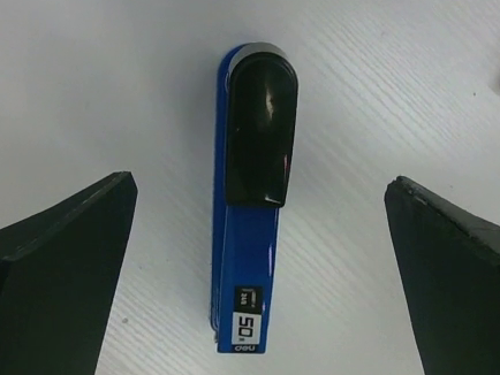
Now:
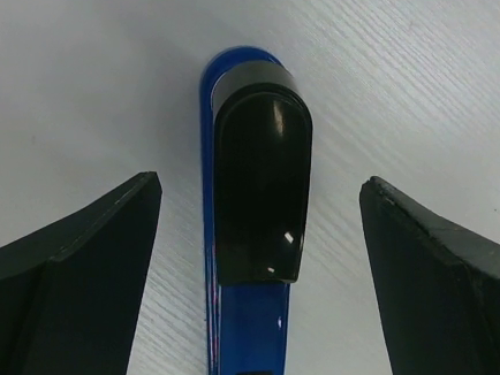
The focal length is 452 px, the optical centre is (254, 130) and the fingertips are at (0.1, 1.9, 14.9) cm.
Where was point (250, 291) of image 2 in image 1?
[245, 211]
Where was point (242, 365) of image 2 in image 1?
[239, 279]
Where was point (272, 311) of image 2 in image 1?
[264, 231]
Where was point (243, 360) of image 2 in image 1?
[240, 274]
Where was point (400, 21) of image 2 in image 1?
[374, 30]
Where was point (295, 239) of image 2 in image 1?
[282, 163]
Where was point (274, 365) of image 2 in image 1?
[264, 281]
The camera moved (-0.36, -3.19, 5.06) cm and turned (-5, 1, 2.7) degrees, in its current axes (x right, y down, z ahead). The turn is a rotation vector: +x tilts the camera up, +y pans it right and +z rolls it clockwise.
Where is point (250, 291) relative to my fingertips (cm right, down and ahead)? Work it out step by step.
In image 1: (245, 211)
Lens distortion: small
With the camera's turn undone = (245, 211) rotated by (5, -1, -2.7) degrees = (240, 171)
Disparity in y = 171 - 291 = -120 px
Pixels from centre = 171 - 130 = 41 px
Depth = (focal length * move down - pixels from centre * move ahead) / disparity = (452 * (-3.19) - 41 * 5.06) / (-120) = (-1441.88 - 207.46) / (-120) = -1649.34 / (-120) = 13.7 cm
Right of the camera = (x - centre x) * depth / focal length = (250 - 254) * 13.7 / 452 = -0.1 cm
Down from the camera = (y - centre y) * depth / focal length = (291 - 130) * 13.7 / 452 = 4.9 cm
Offset = (right, down, depth) - fingertips = (-0.1, 4.9, 13.7) - (0.1, 1.9, 14.9) = (-0.2, 3.0, -1.2) cm
Between the fingers? maybe
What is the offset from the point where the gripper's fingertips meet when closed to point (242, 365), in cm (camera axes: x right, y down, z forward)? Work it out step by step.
In image 1: (239, 279)
Lens distortion: small
With the camera's turn undone = (239, 279) rotated by (5, -1, -2.7) degrees = (238, 237)
Disparity in y = 237 - 365 = -128 px
Pixels from centre = 237 - 130 = 107 px
Depth = (focal length * move down - pixels from centre * move ahead) / disparity = (452 * (-3.19) - 107 * 5.06) / (-128) = (-1441.88 - 541.42) / (-128) = -1983.3 / (-128) = 15.5 cm
Right of the camera = (x - centre x) * depth / focal length = (242 - 254) * 15.5 / 452 = -0.4 cm
Down from the camera = (y - centre y) * depth / focal length = (365 - 130) * 15.5 / 452 = 8.1 cm
Offset = (right, down, depth) - fingertips = (-0.4, 8.1, 15.5) - (0.1, 1.9, 14.9) = (-0.5, 6.2, 0.6) cm
Between the fingers? no
